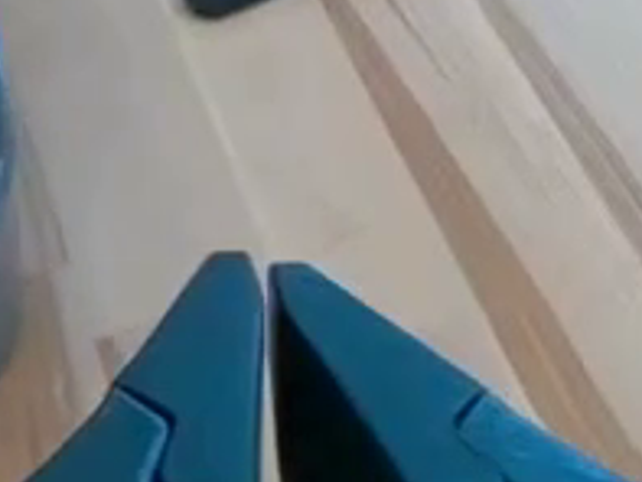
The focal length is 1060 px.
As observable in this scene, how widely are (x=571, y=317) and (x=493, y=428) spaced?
0.198 m

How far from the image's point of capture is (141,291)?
25.2 centimetres

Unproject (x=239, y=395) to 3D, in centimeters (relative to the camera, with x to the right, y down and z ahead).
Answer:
(-0.6, 1.0, 7.4)

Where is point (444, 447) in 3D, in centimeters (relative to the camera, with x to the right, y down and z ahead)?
(0.7, 1.3, 6.9)

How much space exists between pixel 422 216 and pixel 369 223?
0.044 feet

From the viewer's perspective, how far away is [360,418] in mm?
73

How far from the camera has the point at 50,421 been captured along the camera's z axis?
9.22 inches

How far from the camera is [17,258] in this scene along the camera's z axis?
0.794 feet

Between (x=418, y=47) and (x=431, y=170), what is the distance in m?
0.041

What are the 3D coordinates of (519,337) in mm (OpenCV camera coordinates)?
(45, 22, 260)

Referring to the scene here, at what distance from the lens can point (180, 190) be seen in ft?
0.874

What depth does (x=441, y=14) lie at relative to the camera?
30.4 centimetres

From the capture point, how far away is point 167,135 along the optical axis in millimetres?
273

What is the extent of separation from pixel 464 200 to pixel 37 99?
11.4 cm

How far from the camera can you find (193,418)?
0.070m

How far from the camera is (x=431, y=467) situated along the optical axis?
0.067 metres
